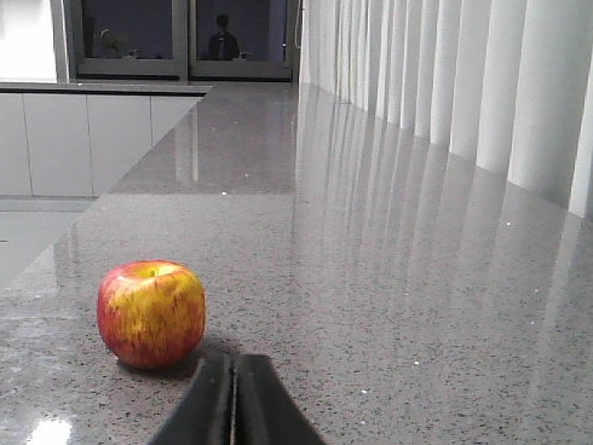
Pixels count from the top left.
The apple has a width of 7.0 cm.
